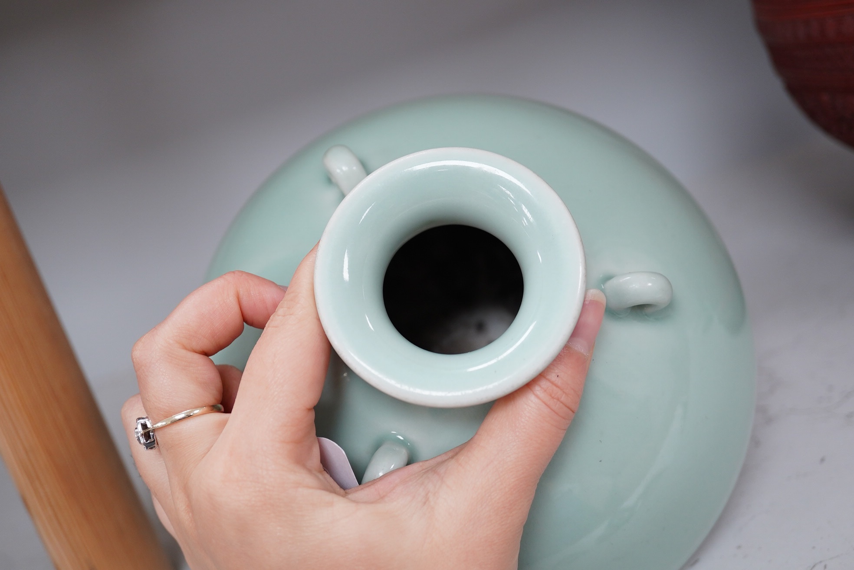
Operator: Please check if the dark vase opening's width goes beyond 20 millimetres. Return a boolean.
Robot: True
Operator: How long is it, the silver ring, in millimetres? Just the number.
Robot: 21
Operator: Which of the silver ring and the dark vase opening is at the greater distance from the camera?
Robot: dark vase opening
Operator: Would you mind estimating how wide the vase mouth is, in millimetres? Just the number.
Robot: 56
Operator: how far apart the silver ring at (149, 427) and the vase mouth at (427, 208)
(in millimetres) Just the number.
Robot: 82
